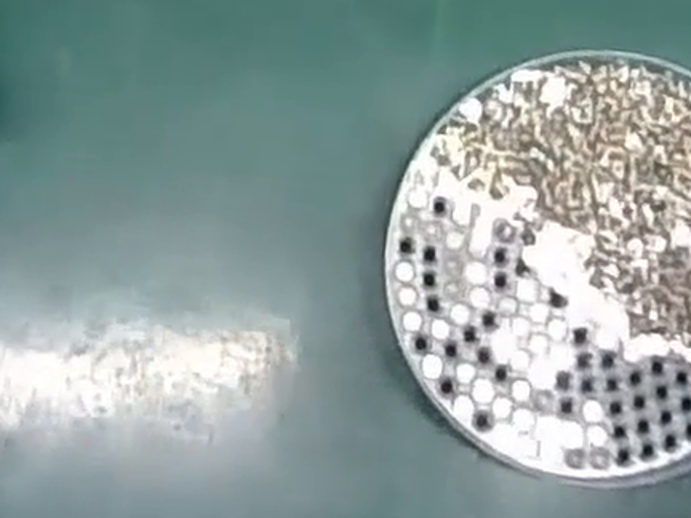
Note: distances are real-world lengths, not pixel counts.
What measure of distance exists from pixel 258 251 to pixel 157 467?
6.5 centimetres

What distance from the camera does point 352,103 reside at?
1.106 ft

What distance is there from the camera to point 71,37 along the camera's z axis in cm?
33.5

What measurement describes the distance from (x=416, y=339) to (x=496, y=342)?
2.2 cm

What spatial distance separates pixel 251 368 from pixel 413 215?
2.42 inches

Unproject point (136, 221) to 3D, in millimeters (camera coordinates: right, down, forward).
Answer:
(-58, -10, 334)

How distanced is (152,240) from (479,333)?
94 millimetres

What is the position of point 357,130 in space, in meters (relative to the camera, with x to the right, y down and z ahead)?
(0.003, -0.036, 0.336)

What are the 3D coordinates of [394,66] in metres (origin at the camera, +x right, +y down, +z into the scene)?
(0.014, -0.055, 0.338)

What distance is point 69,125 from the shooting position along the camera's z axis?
33.3cm

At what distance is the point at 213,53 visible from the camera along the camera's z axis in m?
0.337

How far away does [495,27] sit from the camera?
0.341 m

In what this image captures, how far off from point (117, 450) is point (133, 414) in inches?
0.41

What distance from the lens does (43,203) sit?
33.1 centimetres

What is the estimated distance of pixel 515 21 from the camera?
0.342 metres

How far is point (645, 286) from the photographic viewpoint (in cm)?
32.0

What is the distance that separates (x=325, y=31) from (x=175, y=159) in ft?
0.182

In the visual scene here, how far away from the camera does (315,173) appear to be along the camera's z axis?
0.335 metres
